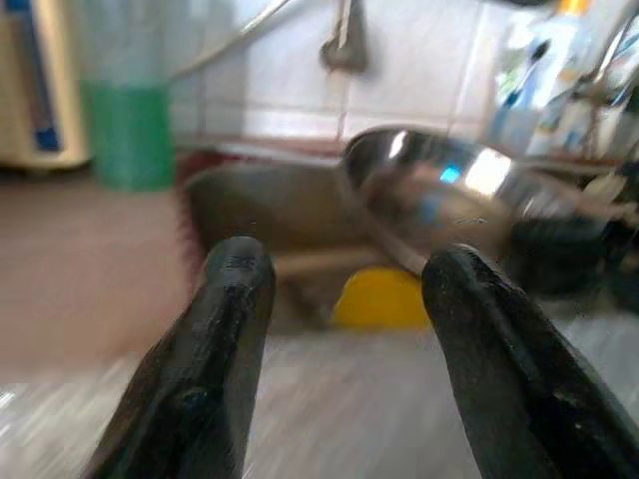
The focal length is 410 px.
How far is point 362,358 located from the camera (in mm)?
165

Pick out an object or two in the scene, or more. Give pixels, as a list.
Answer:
- bowl (439,195)

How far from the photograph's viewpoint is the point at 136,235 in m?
0.268

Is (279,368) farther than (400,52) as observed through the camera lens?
No

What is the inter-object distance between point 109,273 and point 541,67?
23.24 inches

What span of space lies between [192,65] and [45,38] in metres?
0.208

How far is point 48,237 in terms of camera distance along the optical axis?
0.250m

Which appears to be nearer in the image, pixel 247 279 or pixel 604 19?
pixel 247 279

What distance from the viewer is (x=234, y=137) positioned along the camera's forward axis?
1.679 ft

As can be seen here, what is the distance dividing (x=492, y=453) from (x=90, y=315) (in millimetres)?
191

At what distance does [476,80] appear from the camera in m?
0.617

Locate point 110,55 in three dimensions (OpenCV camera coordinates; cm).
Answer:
(-14.8, -13.1, 27.5)

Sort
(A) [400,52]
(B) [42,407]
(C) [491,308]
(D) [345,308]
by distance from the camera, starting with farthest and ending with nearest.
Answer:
(A) [400,52]
(D) [345,308]
(B) [42,407]
(C) [491,308]

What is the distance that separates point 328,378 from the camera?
15.4cm

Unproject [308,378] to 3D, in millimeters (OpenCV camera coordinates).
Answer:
(-6, 52, 153)

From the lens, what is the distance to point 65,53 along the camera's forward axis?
0.890ft

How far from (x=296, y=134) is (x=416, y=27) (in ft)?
0.723

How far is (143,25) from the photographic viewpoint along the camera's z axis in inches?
10.84
